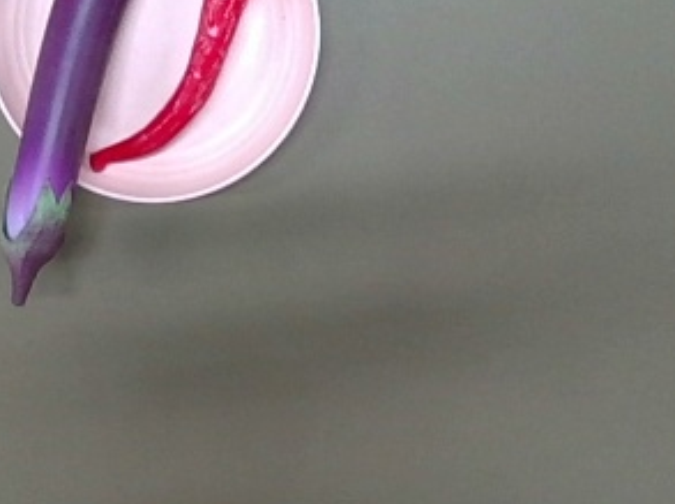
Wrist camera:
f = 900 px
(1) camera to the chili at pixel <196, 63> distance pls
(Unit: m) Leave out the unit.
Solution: 0.514
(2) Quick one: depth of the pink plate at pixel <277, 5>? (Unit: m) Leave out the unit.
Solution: 0.526
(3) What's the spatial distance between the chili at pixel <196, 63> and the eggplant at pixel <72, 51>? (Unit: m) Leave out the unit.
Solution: 0.073
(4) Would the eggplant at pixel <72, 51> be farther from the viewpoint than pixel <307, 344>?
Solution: no
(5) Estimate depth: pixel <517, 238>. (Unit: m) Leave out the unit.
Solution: 0.571
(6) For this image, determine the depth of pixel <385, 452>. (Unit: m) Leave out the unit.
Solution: 0.596
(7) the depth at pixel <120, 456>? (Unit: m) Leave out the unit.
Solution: 0.586
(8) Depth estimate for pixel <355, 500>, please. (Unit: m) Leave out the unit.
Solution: 0.602
